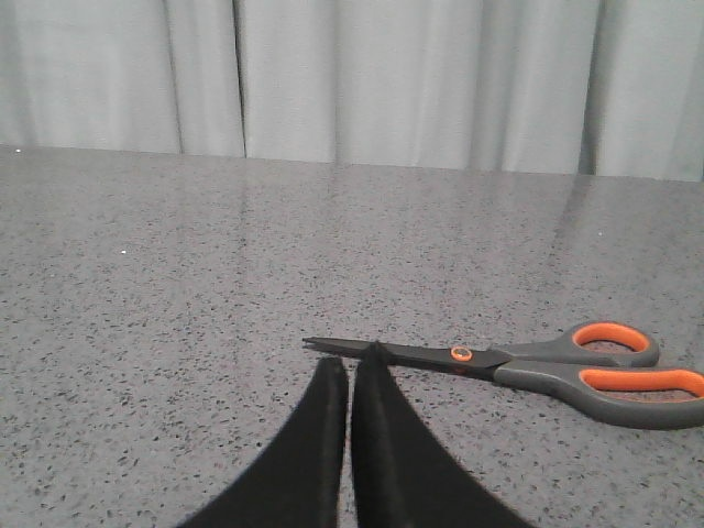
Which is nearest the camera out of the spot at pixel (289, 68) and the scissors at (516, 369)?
The nearer one is the scissors at (516, 369).

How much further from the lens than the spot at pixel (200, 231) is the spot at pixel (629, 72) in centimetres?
Around 19.3 centimetres, I think.

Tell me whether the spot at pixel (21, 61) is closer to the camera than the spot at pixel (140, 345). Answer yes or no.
no

